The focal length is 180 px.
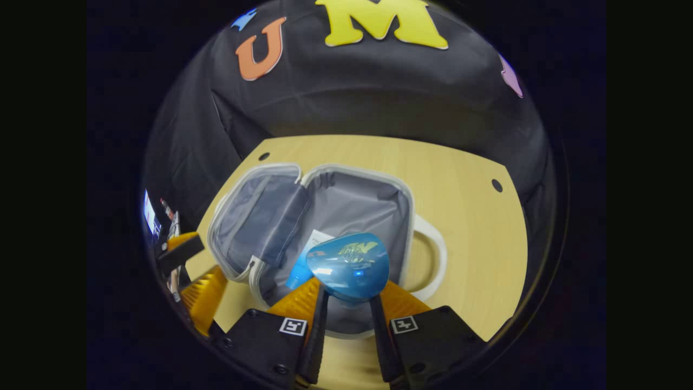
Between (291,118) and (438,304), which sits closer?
(438,304)

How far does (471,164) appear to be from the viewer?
0.409 meters

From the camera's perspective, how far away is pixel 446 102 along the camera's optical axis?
39.5 cm

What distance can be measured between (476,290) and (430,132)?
575mm

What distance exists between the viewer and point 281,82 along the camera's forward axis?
418mm

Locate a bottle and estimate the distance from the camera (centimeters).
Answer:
(349, 265), 11.0 centimeters

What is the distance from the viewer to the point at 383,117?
1.770 ft

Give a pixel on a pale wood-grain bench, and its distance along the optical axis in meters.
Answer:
(460, 216), 0.332 meters

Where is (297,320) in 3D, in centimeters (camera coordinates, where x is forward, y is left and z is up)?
(7.3, 2.4, -6.4)

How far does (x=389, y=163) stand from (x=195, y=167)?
2.898ft

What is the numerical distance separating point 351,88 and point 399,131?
0.248m

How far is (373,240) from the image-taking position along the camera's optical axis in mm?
121

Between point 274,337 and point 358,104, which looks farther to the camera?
point 358,104

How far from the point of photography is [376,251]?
11.5 cm

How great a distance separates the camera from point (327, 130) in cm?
61.7

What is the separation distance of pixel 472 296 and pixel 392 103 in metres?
0.650

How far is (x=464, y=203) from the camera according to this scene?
347 millimetres

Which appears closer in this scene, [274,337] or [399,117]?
[274,337]

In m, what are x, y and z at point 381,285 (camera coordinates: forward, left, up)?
(0.107, -0.026, -0.055)
